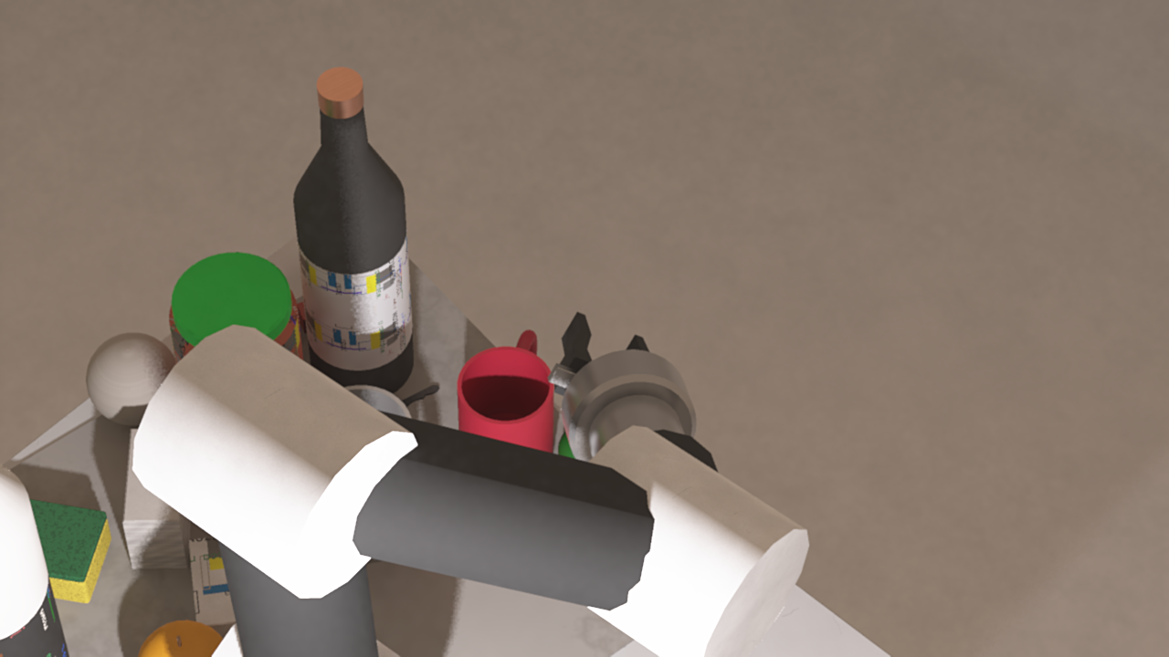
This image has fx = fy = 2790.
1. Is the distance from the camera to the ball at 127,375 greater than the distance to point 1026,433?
no
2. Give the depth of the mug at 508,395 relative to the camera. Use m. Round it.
2.0
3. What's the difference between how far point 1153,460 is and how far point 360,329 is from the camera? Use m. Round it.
1.0
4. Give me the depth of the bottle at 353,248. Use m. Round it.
1.9
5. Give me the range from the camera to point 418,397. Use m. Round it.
2.0
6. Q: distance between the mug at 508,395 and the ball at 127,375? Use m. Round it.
0.3
